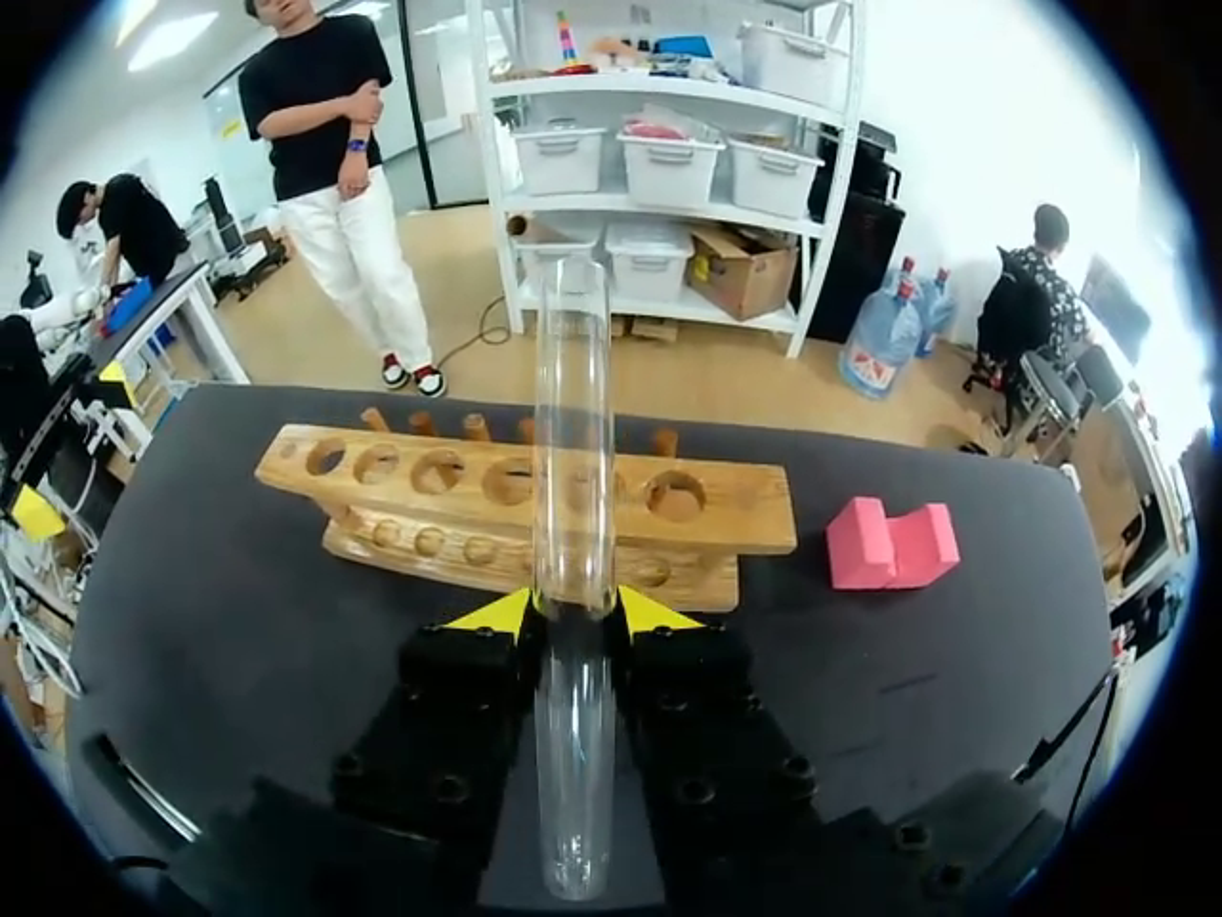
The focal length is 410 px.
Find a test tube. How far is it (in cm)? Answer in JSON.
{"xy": [575, 421], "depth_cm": 10.7}
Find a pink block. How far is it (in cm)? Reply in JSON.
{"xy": [860, 533], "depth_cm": 17.6}
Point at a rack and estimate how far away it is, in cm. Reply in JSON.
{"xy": [520, 100], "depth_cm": 116.8}
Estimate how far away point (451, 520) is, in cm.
14.1
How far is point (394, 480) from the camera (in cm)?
14.8
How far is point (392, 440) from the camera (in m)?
0.161
